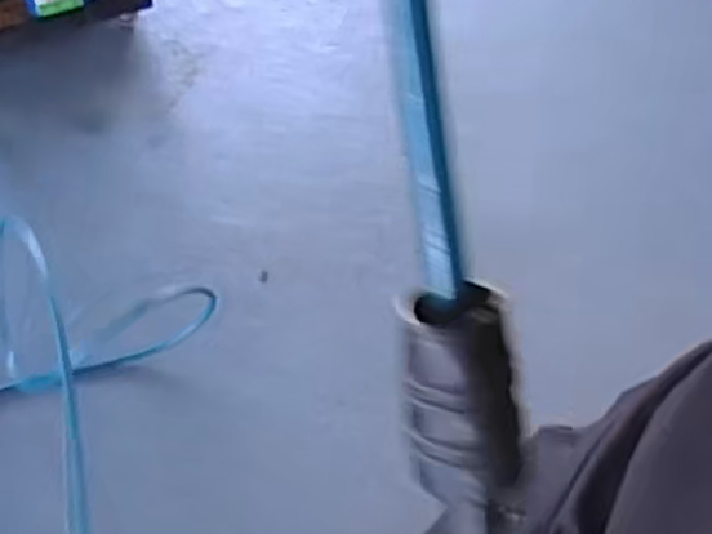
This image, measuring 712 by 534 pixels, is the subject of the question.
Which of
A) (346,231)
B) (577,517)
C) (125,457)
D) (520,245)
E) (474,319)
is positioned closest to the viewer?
(474,319)

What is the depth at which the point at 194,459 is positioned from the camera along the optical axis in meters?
1.385

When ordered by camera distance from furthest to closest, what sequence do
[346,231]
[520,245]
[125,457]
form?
[520,245], [346,231], [125,457]

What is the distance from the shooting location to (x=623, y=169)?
73.89 inches

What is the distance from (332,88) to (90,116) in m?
0.476

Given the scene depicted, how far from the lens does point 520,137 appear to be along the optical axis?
1.848 metres

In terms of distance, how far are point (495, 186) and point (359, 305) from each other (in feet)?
1.334

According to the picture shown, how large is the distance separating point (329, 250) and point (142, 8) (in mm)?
663

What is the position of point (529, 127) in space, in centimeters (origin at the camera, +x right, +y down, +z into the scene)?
(32.4, -26.5, 184.1)

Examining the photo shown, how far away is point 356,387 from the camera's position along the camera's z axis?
1.517m

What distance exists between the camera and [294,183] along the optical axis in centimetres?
173.6

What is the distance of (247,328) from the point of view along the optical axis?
155.5 cm

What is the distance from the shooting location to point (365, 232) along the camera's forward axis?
170.5cm

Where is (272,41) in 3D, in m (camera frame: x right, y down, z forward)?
(-0.172, -0.465, 1.945)

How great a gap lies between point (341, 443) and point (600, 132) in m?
0.828

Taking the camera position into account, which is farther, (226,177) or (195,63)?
(195,63)

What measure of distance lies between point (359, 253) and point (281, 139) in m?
0.278

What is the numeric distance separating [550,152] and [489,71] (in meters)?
0.193

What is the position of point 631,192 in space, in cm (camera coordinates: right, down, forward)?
(51.6, -14.1, 186.8)

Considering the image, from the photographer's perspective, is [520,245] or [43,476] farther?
[520,245]

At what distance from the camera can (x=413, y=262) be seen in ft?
5.543

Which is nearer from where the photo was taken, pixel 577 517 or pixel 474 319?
pixel 474 319

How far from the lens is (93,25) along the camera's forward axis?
1878 mm
